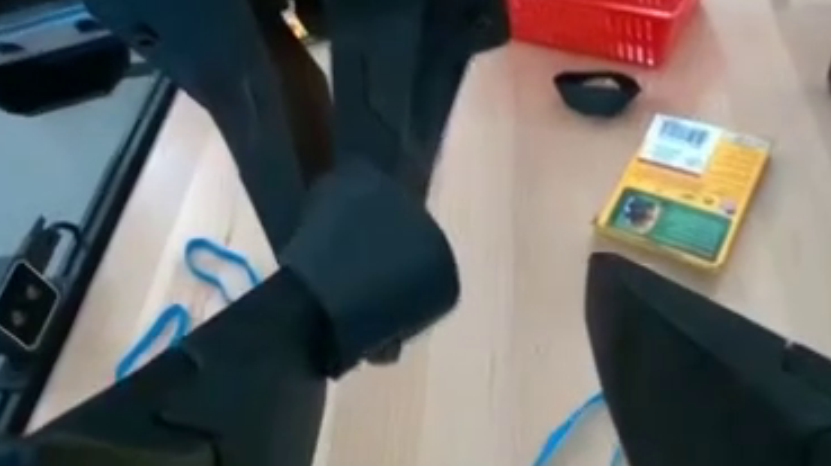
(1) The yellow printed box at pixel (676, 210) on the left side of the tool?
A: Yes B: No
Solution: B
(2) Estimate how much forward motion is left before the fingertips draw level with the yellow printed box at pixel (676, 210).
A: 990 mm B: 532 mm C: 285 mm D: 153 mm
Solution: C
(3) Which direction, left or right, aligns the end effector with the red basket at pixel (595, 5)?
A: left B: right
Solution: B
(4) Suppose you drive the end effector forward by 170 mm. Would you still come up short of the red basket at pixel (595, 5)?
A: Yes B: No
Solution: A
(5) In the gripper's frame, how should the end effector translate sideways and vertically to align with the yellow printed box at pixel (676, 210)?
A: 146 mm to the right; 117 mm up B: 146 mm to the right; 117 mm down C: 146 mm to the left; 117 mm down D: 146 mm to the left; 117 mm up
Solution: B
